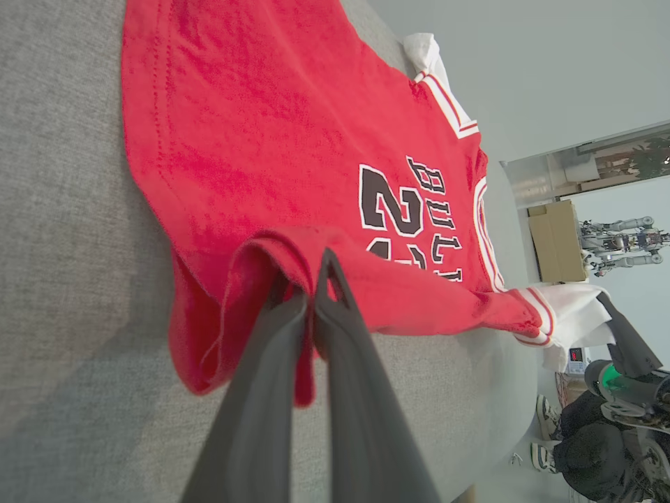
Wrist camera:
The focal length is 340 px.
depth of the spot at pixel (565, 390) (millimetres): 2668
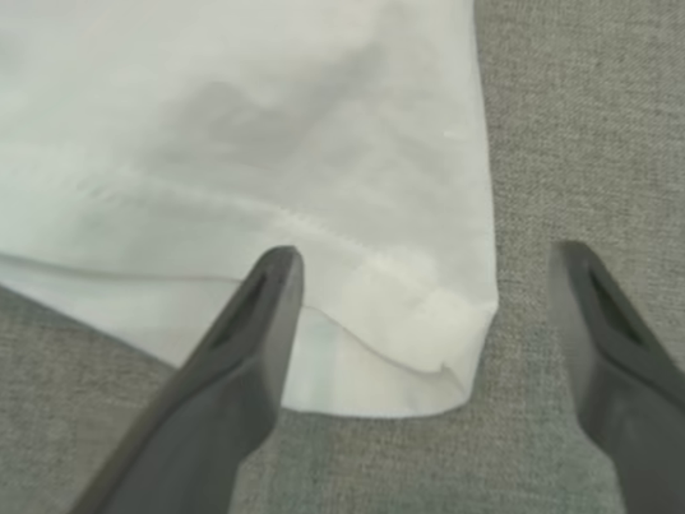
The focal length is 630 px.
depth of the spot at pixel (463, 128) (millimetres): 122
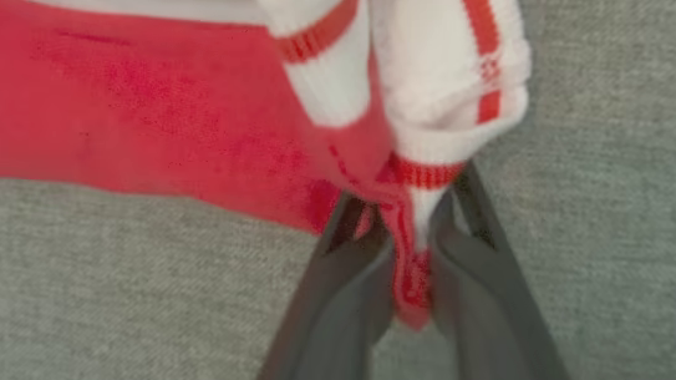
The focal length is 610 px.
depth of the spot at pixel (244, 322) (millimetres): 126
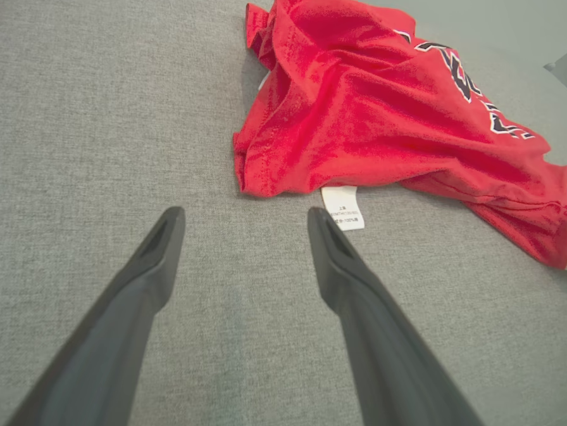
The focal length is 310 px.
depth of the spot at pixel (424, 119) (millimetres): 229
